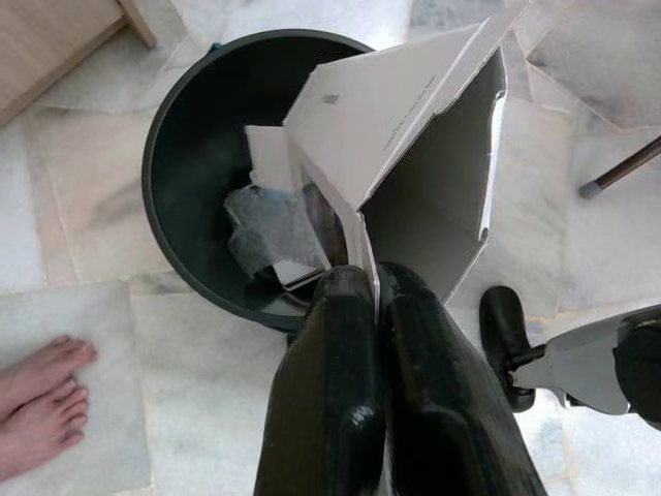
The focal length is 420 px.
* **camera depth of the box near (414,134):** 9.5 cm
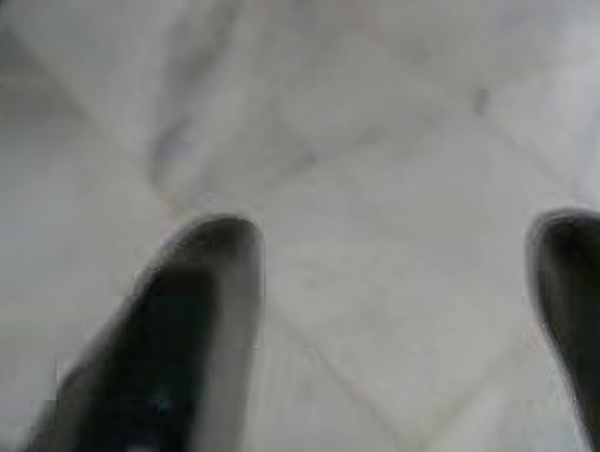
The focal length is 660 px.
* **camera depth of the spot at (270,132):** 80.0 cm
